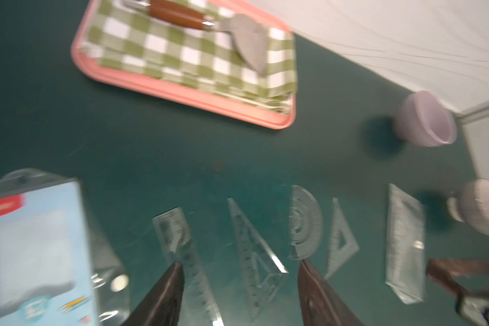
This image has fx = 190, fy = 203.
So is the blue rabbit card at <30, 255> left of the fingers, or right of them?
Left
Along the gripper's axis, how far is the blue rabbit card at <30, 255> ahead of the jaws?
About 60 mm
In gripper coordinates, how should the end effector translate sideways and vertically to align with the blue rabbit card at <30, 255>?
Left: 191 mm / down: 60 mm
